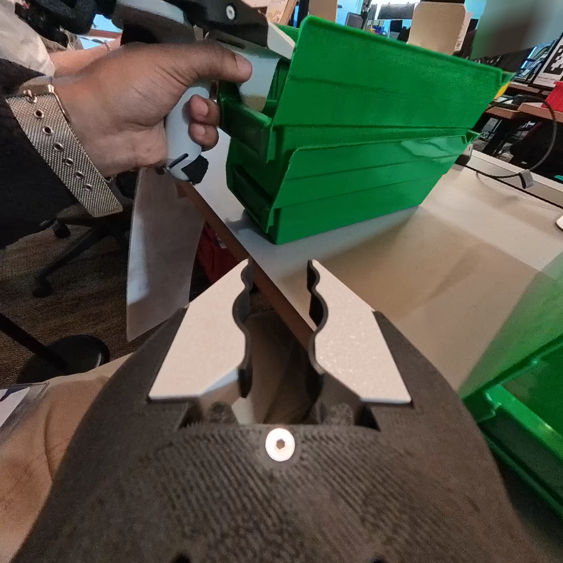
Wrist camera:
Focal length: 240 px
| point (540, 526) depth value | 127 millimeters |
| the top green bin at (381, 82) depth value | 174 millimeters |
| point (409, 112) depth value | 210 millimeters |
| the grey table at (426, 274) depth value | 259 millimeters |
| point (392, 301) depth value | 225 millimeters |
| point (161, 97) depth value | 161 millimeters |
